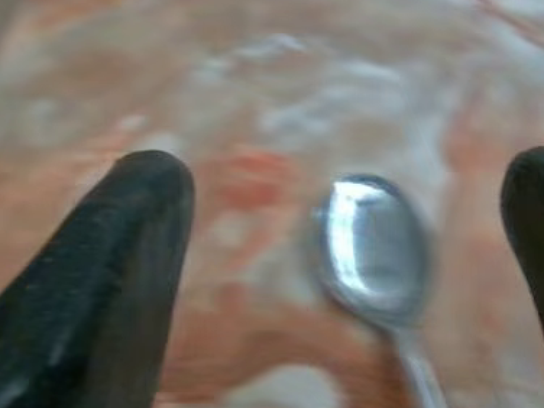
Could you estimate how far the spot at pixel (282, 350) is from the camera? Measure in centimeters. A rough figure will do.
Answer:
Roughly 21 centimeters.
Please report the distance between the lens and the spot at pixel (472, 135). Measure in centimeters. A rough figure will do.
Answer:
Roughly 26 centimeters.
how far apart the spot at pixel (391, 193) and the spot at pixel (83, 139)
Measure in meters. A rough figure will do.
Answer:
Roughly 0.18 meters.
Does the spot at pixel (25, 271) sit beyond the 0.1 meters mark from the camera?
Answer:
No.
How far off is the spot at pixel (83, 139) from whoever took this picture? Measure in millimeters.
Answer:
Roughly 310 millimeters.
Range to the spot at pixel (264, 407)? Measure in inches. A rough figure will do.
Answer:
Roughly 8 inches.
